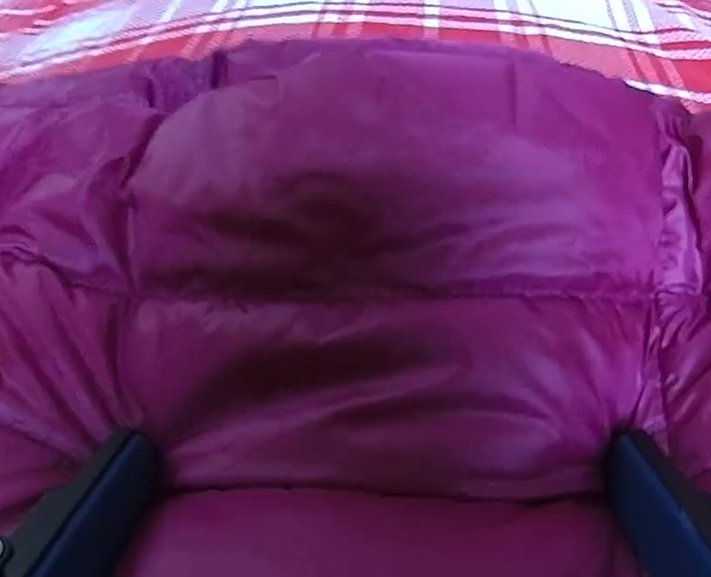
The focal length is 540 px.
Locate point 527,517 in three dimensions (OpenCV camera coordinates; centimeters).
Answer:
(3.5, 4.7, 10.0)

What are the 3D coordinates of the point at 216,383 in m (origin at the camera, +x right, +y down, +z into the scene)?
(-0.031, 0.021, 0.115)

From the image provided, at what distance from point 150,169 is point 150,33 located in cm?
20.7

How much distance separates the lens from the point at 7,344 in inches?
4.79

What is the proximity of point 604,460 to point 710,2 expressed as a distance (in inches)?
15.89

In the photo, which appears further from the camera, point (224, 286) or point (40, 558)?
point (224, 286)

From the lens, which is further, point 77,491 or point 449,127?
point 449,127

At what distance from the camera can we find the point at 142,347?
0.12 m

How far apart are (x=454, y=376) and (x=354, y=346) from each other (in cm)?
2.2

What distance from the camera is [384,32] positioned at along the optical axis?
0.857ft

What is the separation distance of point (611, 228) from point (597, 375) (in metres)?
0.04

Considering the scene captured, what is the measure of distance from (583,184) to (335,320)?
67 millimetres

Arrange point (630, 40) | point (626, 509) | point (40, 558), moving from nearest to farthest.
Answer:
point (40, 558)
point (626, 509)
point (630, 40)

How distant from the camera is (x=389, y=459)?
106 mm

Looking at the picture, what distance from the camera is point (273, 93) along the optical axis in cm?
13.0

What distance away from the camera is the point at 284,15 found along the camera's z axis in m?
0.28

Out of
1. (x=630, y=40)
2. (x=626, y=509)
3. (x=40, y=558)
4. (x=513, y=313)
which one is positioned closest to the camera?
(x=40, y=558)

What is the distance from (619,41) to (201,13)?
9.82 inches

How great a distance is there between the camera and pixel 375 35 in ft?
0.85

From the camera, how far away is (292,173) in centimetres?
12.2

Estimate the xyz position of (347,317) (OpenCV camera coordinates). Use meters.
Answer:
(-0.002, 0.006, 0.117)

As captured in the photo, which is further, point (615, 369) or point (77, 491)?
point (615, 369)

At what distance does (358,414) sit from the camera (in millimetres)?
109
